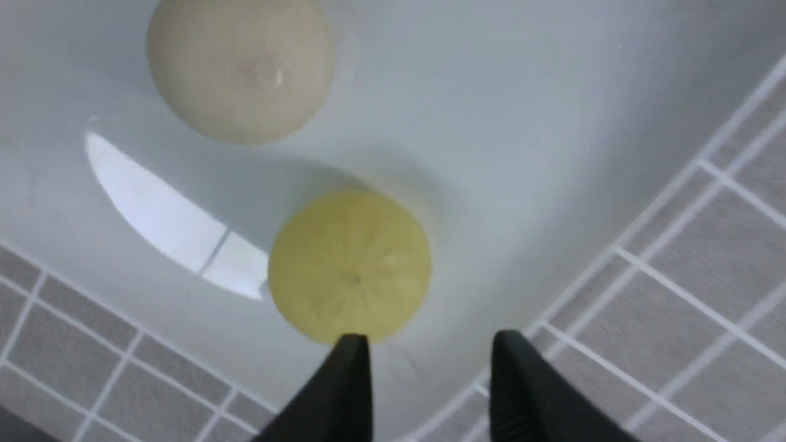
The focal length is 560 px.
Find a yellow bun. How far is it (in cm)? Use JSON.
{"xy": [350, 256], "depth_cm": 17.4}
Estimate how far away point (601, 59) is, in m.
0.178
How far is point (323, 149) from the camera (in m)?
0.203
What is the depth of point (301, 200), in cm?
21.1
